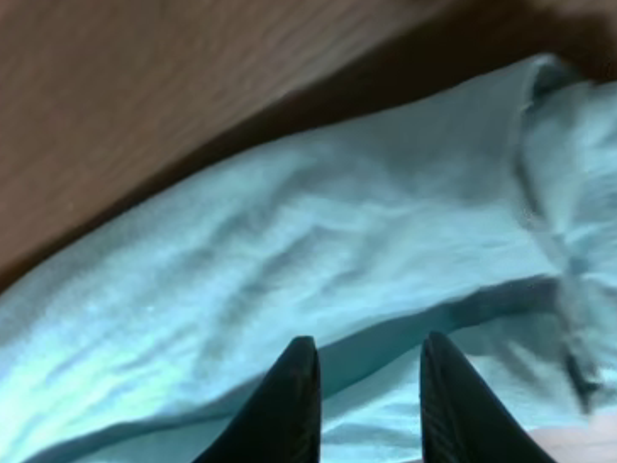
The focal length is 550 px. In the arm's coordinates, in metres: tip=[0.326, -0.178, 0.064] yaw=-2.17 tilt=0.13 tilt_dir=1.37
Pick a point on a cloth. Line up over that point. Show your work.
Cloth: at (475, 214)
Spot straight below the gripper: (394, 202)
Gap right in the image ≈ 0.022 m
Gap up in the image ≈ 0.000 m
Image right, in the arm's axes = (cos(yaw), sin(yaw)) = (cos(-2.17), sin(-2.17)) = (-0.564, -0.826)
Image up, in the arm's axes = (-sin(yaw), cos(yaw)) = (0.826, -0.564)
Move = gap right · image right + gap up · image up = 0.022 · (-0.564, -0.826) + 0.000 · (0.826, -0.564) = (-0.012, -0.018) m
Goal = tip + move = (0.326, -0.178) + (-0.012, -0.018) = (0.314, -0.196) m
Length of the move = √((-0.012)² + (-0.018)²) = 0.022 m
Lined up before moving (within 0.02 m)? 0.022 ≥ 0.02, so no
